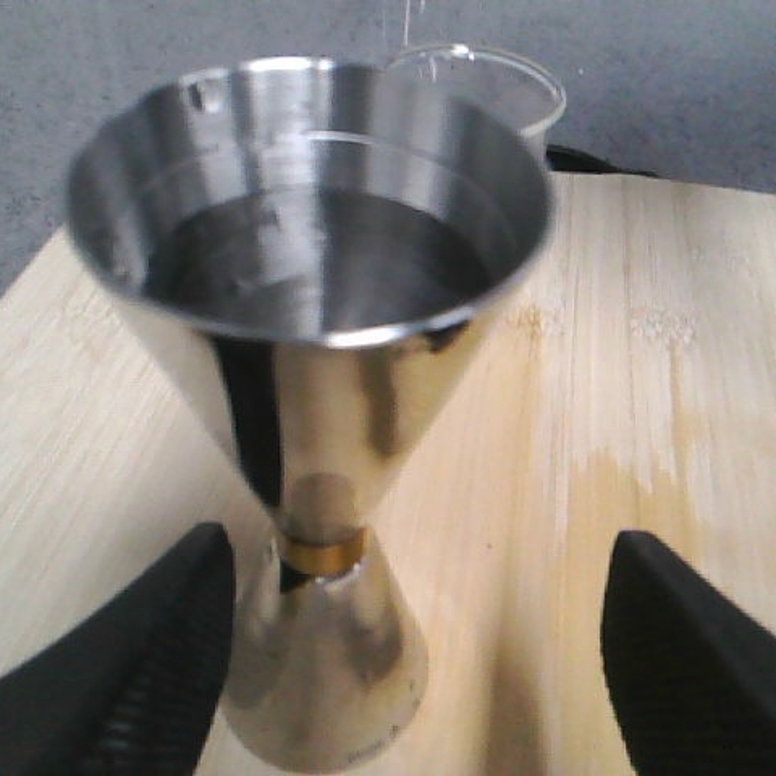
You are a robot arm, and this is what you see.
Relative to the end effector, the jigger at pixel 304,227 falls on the left.
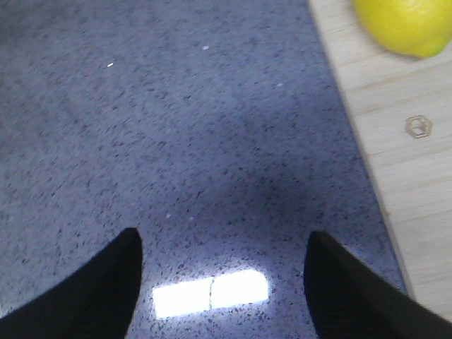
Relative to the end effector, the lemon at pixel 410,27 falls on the right.
